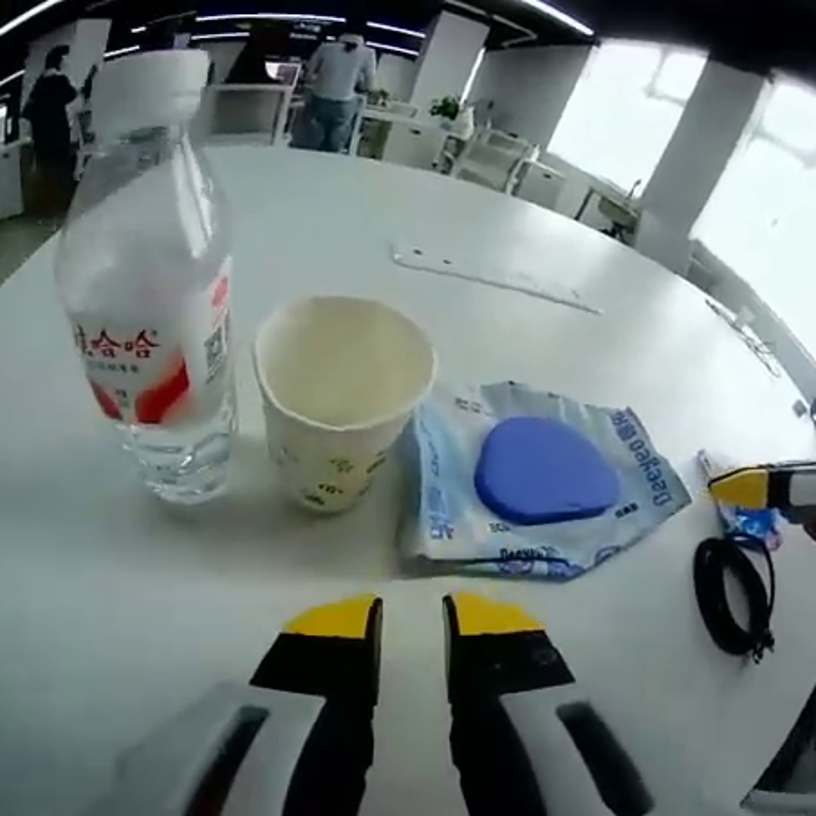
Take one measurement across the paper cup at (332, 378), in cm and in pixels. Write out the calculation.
Actual size ≈ 7.9 cm
Edge pixels: (276, 469), (378, 304)
Size in the image = √((378 - 276)² + (469 - 304)²) = 194 px
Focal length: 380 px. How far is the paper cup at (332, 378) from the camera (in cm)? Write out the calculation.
Depth = focal length × actual size / size in the image = 380 × 7.9 / 194 = 15.5 cm
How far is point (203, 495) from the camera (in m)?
0.154
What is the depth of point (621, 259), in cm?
80.3
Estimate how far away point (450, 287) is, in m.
0.358
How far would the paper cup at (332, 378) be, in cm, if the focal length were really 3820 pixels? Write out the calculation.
Depth = focal length × actual size / size in the image = 3820 × 7.9 / 194 = 155.6 cm
